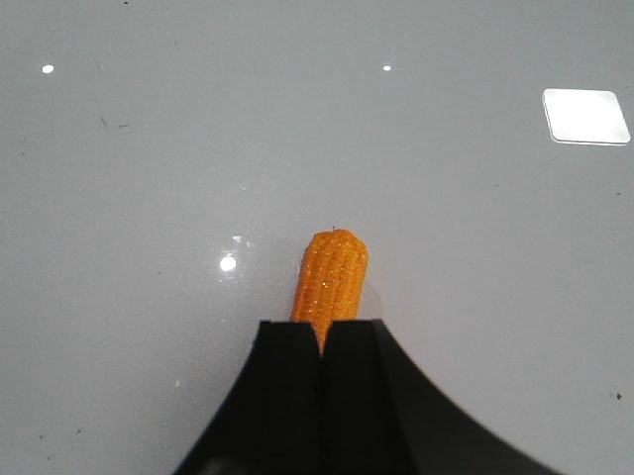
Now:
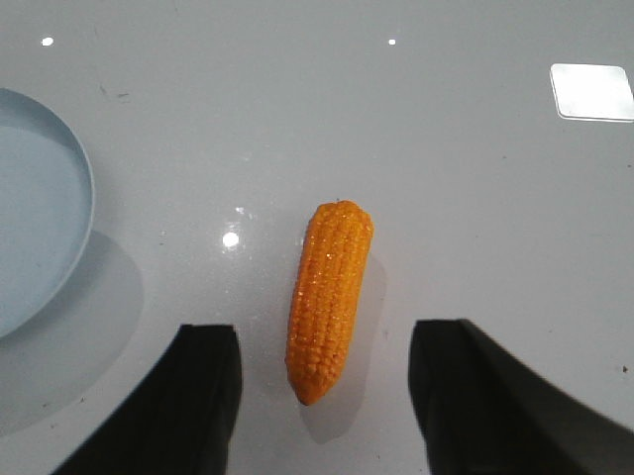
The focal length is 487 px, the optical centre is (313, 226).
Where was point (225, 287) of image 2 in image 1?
[222, 315]
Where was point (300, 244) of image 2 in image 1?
[297, 273]
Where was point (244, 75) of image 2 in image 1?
[241, 107]
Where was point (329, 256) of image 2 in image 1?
[325, 285]
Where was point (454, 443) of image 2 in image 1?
on the gripper
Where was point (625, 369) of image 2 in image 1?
[619, 396]
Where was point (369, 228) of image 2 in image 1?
[364, 256]
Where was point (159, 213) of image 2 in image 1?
[158, 242]
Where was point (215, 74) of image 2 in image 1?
[213, 106]
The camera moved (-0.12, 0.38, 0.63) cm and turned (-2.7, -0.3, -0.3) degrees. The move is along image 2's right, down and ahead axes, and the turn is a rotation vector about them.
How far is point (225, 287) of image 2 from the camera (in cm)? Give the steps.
In image 1: (222, 315)
Lens distortion: small
Corrected for the turn = (222, 315) rotated by (2.7, 0.3, 0.3) degrees = (225, 291)
Disparity in y = 291 - 287 = 4 px, too small to triangulate
Depth ~ 35.1 cm
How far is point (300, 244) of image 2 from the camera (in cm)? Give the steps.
In image 1: (297, 273)
Lens distortion: small
Corrected for the turn = (297, 273) rotated by (2.7, 0.3, 0.3) degrees = (299, 250)
Disparity in y = 250 - 244 = 6 px, too small to triangulate
Depth ~ 36.9 cm
